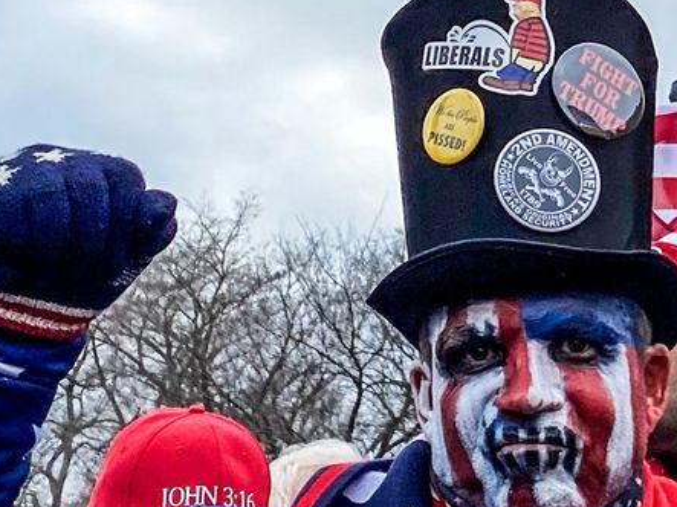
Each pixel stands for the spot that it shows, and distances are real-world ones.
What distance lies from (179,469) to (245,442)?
31cm

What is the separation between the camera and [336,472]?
2.84 meters

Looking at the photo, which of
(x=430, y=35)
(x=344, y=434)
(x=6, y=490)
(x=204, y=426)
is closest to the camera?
(x=6, y=490)

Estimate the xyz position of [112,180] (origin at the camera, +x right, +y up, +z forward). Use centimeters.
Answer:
(-27, 9, 242)

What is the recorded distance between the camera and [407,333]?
9.70ft

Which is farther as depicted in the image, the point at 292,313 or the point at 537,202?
the point at 292,313

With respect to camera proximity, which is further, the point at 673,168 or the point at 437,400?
the point at 673,168

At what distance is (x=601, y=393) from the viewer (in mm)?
2755

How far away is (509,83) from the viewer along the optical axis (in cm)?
282

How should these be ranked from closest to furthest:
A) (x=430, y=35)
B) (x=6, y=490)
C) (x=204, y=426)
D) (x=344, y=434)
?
(x=6, y=490), (x=430, y=35), (x=204, y=426), (x=344, y=434)

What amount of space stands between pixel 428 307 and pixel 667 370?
381 mm

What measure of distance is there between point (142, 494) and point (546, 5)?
5.99 ft

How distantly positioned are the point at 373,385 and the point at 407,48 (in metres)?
30.8

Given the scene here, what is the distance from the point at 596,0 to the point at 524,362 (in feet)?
1.76

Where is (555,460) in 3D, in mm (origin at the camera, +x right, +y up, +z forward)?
(287, -274, 2684)

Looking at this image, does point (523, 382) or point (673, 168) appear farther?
point (673, 168)

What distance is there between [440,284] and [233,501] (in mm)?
1744

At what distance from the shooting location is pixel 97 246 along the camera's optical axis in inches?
93.7

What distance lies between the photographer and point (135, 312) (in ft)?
116

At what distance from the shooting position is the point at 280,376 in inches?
1354

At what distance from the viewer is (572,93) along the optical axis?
2.84m

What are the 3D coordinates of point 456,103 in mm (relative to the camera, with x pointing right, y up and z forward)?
(164, 209, 2835)

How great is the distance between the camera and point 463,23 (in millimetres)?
2849
